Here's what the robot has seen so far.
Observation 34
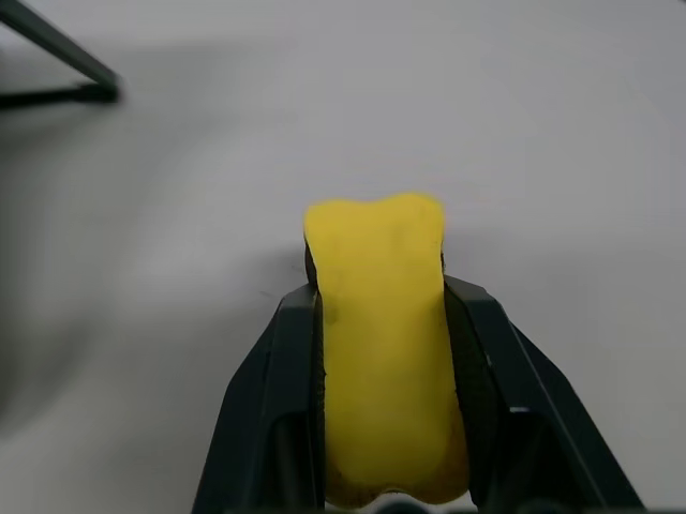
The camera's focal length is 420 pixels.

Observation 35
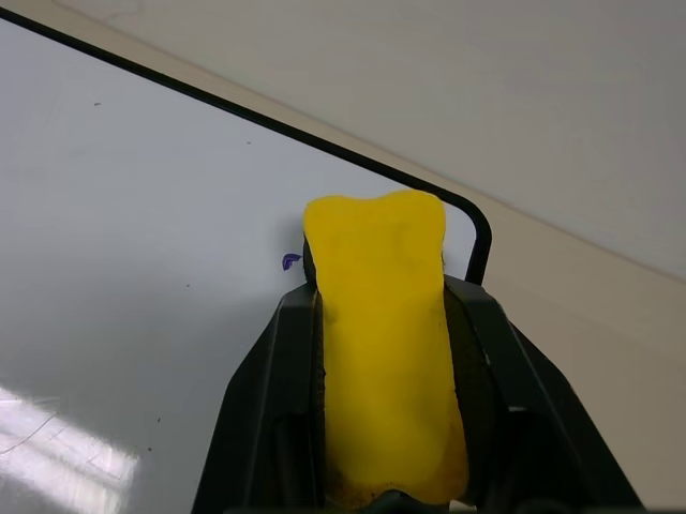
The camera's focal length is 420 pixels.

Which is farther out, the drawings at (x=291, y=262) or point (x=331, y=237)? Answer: The drawings at (x=291, y=262) is further.
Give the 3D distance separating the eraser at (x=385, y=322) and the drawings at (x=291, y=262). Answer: roughly 49 millimeters
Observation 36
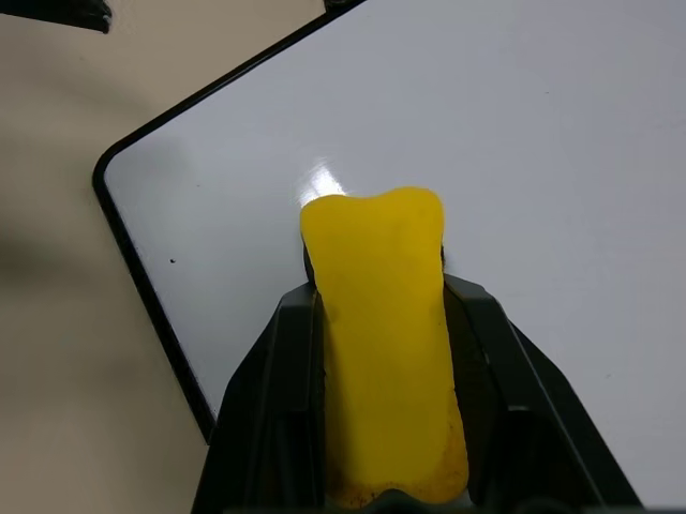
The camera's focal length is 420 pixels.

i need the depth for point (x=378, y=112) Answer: The depth is 132 millimeters.
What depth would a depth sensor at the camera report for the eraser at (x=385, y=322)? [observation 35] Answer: The eraser at (x=385, y=322) sits about 88 millimeters away.
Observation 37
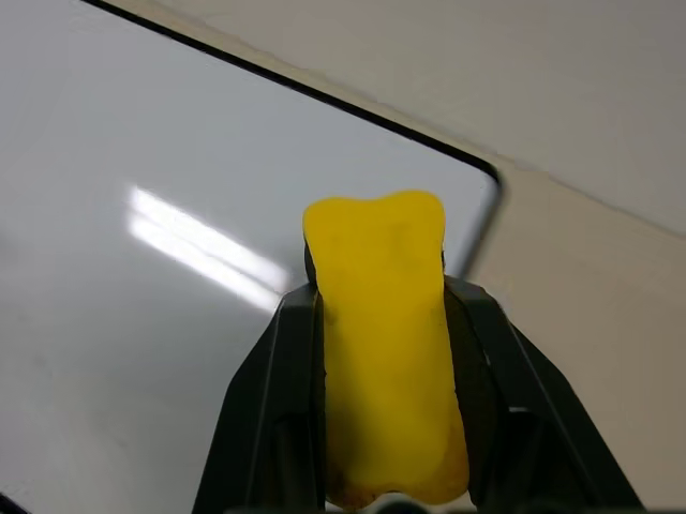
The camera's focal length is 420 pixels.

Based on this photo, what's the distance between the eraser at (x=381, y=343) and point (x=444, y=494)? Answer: I'd say 29 millimeters.
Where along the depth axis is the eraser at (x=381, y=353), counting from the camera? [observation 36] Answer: Estimated at 87 millimeters.
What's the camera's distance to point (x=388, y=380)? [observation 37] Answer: About 84 millimeters from the camera.
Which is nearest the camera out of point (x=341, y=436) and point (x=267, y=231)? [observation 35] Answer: Should be point (x=341, y=436).
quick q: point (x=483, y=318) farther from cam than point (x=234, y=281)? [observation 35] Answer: No.
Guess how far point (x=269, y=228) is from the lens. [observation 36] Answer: 120 millimeters, roughly.
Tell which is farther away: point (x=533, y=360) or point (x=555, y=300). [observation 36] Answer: It would be point (x=555, y=300).
